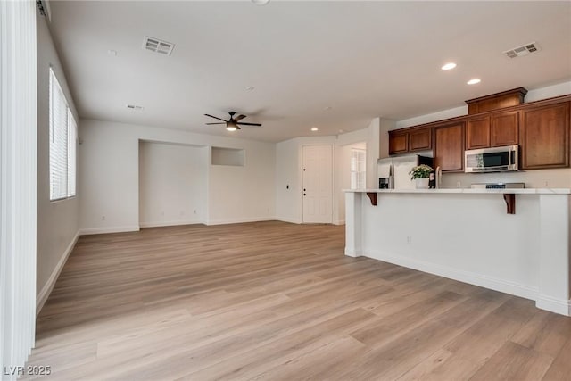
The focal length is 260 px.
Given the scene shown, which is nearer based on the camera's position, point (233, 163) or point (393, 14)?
point (393, 14)

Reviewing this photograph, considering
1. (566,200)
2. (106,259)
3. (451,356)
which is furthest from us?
(106,259)

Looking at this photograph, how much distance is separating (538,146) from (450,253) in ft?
8.43

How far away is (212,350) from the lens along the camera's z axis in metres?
1.85

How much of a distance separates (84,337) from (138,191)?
5.84 meters

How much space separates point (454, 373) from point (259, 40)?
3386mm

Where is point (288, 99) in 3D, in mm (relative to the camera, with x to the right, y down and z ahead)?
(58, -1704, 4945)

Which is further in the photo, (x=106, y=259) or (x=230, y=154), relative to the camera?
(x=230, y=154)

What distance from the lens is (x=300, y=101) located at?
198 inches

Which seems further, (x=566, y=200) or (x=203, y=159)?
(x=203, y=159)

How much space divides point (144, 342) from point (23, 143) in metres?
1.59

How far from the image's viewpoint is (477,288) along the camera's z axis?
300 cm

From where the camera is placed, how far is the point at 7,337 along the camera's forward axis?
1.47 m

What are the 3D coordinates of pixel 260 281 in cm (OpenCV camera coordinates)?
(-30, 111, 322)

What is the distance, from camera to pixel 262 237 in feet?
19.8

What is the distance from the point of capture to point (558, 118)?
13.1 ft

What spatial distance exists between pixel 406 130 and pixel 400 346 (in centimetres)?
520

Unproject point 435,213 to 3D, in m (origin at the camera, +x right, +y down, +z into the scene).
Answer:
(1.99, 0.31, 3.50)

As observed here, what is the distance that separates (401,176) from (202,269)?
447cm

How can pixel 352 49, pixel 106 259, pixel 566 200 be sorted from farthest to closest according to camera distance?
pixel 106 259
pixel 352 49
pixel 566 200

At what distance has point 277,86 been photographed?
4305mm

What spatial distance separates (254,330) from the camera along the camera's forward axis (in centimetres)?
211

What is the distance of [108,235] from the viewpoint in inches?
249
